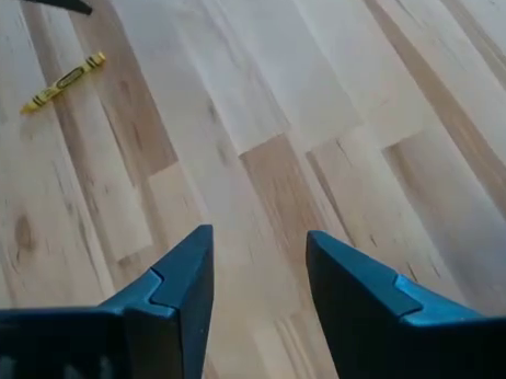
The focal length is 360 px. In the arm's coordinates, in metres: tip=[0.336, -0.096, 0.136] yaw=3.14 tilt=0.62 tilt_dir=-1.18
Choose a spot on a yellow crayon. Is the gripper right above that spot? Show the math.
Yellow crayon: pixel (93, 61)
Where the gripper would land: (306, 249)
Error right in the image ≈ -0.178 m
Error up in the image ≈ 0.162 m
Image right, in the arm's axes = (cos(yaw), sin(yaw)) = (cos(3.14), sin(3.14)) = (-1.000, 0.002)
Image up, in the arm's axes = (-sin(yaw), cos(yaw)) = (-0.002, -1.000)
Move = error right * image right + error up * image up = -0.178 * (-1.000, 0.002) + 0.162 * (-0.002, -1.000) = (0.178, -0.162) m
Goal = tip + move = (0.336, -0.096) + (0.178, -0.162) = (0.514, -0.258) m
Length of the move = sqrt(0.178^2 + (-0.162)^2) = 0.241 m
Lined up (within 0.02 m)? 0.241 >= 0.02, so no
